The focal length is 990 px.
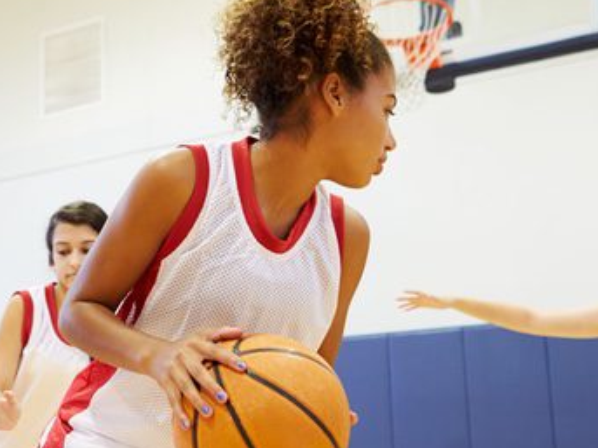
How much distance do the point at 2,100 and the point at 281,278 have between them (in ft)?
23.2

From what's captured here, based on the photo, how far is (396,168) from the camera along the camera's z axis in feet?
22.3

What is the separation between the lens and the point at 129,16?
793 cm

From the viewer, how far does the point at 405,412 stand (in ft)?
19.9

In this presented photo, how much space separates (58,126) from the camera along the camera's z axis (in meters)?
8.08

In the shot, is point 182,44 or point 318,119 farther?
point 182,44

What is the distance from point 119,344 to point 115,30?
663 centimetres

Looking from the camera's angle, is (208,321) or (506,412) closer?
(208,321)

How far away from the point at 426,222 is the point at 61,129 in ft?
10.6

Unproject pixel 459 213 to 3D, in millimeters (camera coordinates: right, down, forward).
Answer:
(1012, -65, 6523)

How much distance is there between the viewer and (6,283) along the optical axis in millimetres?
7986

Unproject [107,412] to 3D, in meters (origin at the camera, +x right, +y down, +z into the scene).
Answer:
(-0.36, 0.36, 1.85)

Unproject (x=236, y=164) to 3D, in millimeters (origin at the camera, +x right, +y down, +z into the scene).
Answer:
(-122, -114, 1909)

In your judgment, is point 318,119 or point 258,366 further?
point 318,119

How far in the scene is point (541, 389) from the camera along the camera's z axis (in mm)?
5776

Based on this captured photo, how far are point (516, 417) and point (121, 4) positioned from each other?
4.50 meters

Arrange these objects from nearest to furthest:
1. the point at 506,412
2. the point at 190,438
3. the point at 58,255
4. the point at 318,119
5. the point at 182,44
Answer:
the point at 190,438
the point at 318,119
the point at 58,255
the point at 506,412
the point at 182,44

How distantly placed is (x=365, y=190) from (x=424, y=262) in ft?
2.23

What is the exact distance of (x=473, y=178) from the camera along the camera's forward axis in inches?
257

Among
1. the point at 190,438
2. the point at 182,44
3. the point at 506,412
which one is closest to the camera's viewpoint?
the point at 190,438

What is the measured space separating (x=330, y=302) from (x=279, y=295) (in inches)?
6.9

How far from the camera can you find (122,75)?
309 inches

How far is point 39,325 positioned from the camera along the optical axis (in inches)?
137
